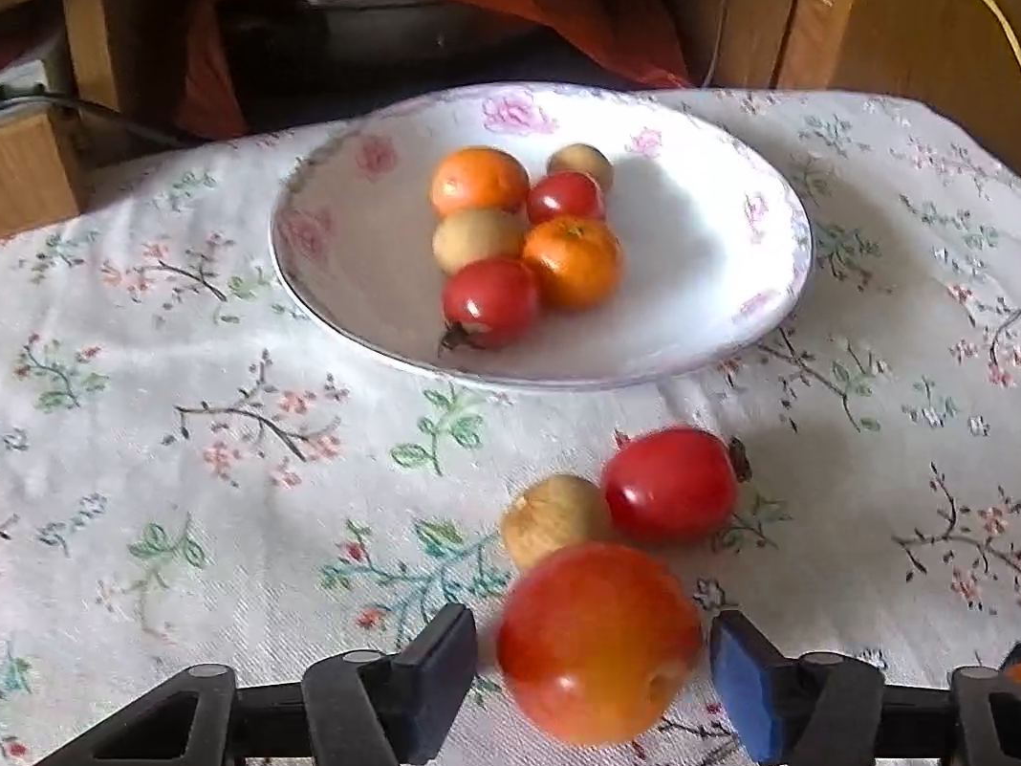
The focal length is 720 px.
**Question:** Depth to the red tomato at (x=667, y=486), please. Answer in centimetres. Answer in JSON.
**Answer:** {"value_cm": 17.6}

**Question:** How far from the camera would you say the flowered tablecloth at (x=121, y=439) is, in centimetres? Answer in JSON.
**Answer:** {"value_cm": 18.5}

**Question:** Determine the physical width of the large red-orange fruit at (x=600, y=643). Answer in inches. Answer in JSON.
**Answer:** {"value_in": 1.5}

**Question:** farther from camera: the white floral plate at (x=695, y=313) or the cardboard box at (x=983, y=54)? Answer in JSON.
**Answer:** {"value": "cardboard box"}

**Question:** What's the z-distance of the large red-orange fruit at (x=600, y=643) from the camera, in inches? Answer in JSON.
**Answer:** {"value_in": 4.9}

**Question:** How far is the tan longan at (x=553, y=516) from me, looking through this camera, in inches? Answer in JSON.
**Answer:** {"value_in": 6.6}

